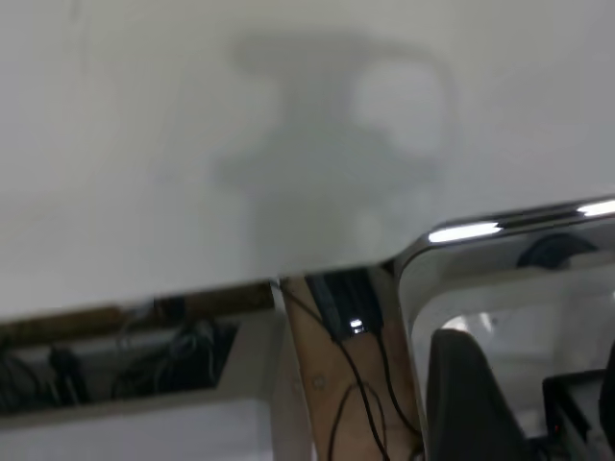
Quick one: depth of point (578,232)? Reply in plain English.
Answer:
458 mm from the camera.
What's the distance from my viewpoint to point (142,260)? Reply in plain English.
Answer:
478 mm or so.
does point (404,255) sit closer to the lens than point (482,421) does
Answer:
nope
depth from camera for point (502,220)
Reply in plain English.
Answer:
456 mm, roughly.
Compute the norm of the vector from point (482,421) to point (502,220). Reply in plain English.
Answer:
Looks like 389 mm.
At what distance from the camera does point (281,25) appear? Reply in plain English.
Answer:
Roughly 421 mm.
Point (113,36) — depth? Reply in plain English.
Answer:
Point (113,36) sits about 428 mm away.
